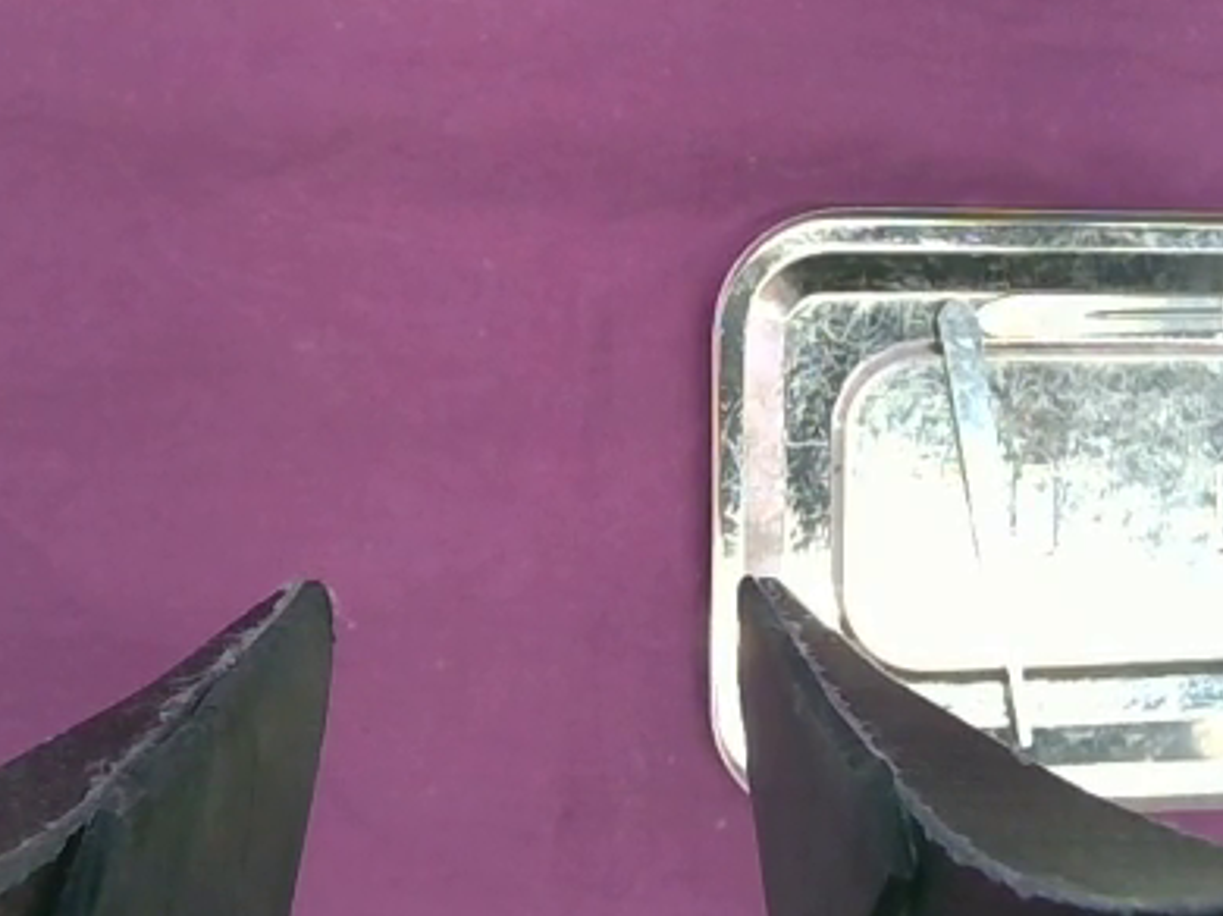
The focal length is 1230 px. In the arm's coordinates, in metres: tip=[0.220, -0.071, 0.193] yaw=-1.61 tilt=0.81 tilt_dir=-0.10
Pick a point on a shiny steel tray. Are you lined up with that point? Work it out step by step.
Shiny steel tray: pixel (1164, 588)
Where the gripper would land if it went straight down: (516, 460)
Offset right in the picture ≈ 0.184 m
Offset up in the picture ≈ -0.037 m
Picture right, in the arm's axes = (cos(yaw), sin(yaw)) = (cos(-1.61), sin(-1.61)) = (-0.039, -0.999)
Picture up, in the arm's axes = (-sin(yaw), cos(yaw)) = (0.999, -0.039)
Move = offset right · picture right + offset up · picture up = 0.184 · (-0.039, -0.999) + (-0.037) · (0.999, -0.039) = (-0.044, -0.182) m
Goal = tip + move = (0.220, -0.071) + (-0.044, -0.182) = (0.176, -0.253) m
Distance to move = √((-0.044)² + (-0.182)²) = 0.187 m
Lined up (within 0.02 m)? 0.187 ≥ 0.02, so no
